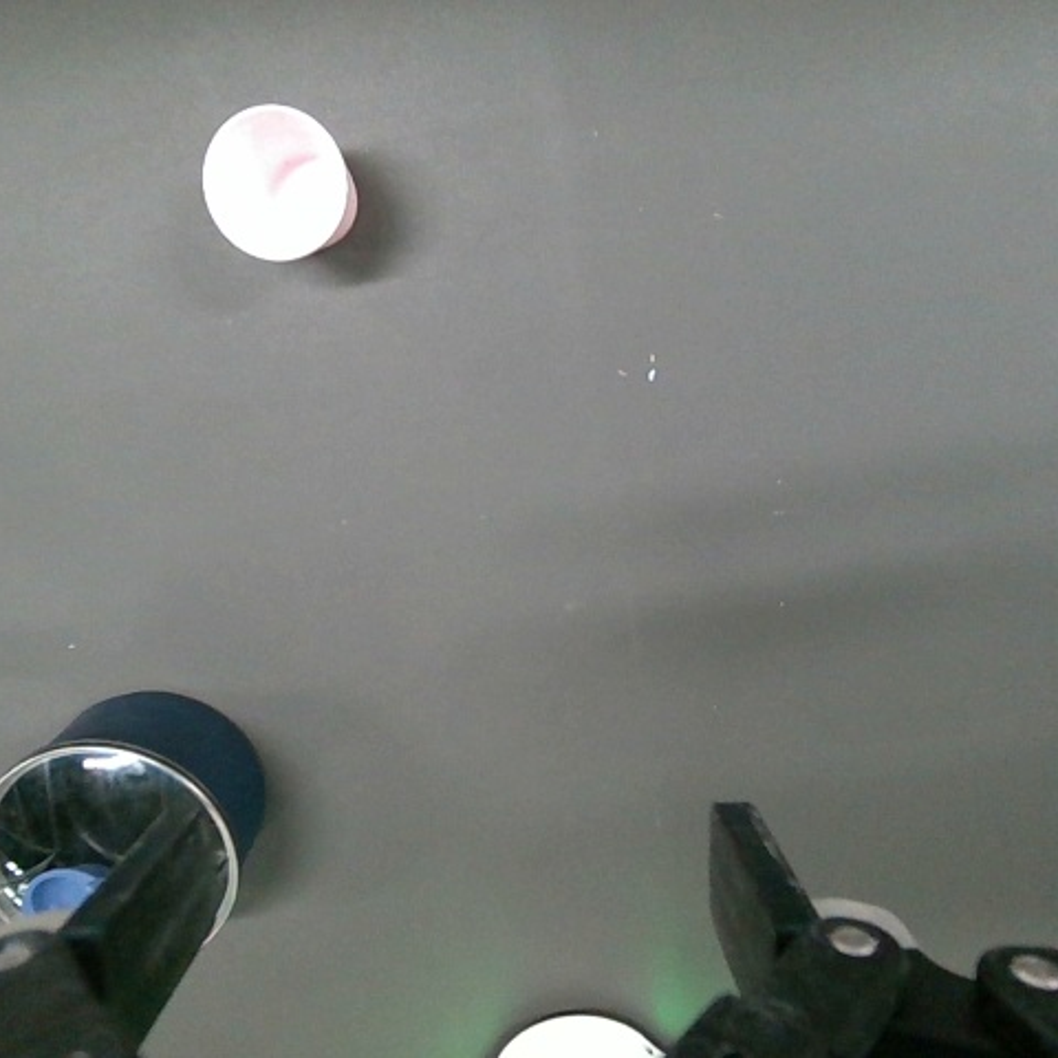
object width the cup at 278,188 (mm): 74
camera-to-cup at 278,188 distance (mm): 468
